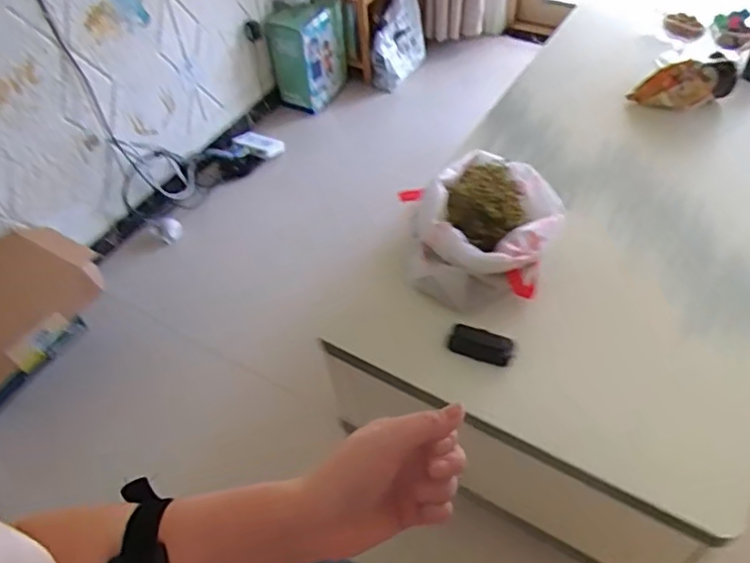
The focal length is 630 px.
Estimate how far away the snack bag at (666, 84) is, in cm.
140.8
